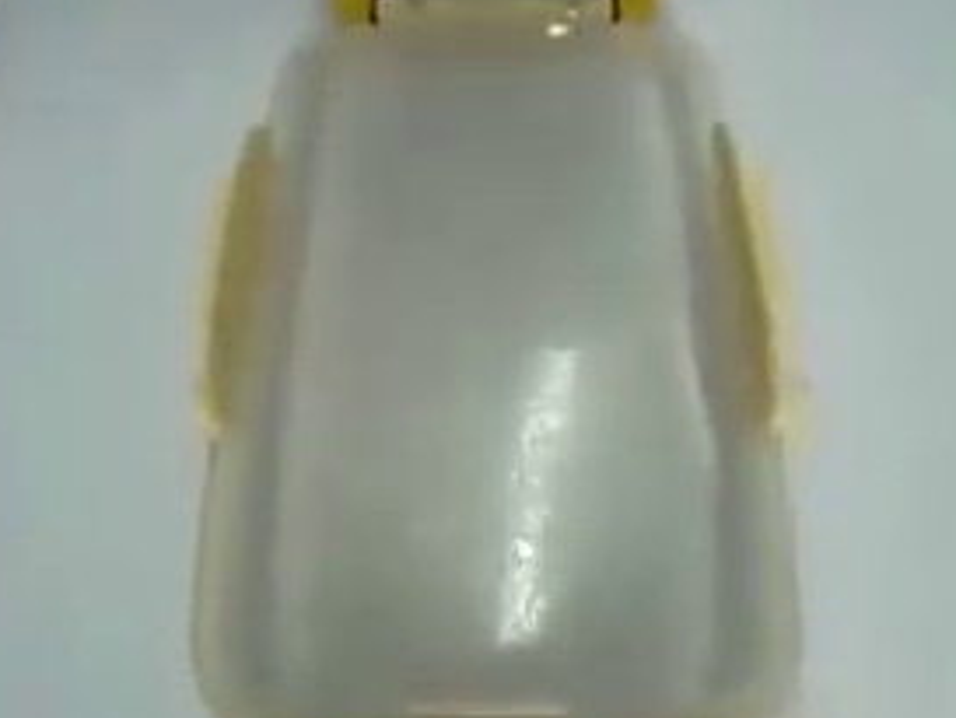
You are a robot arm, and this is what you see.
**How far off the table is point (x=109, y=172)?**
about 0.0 inches

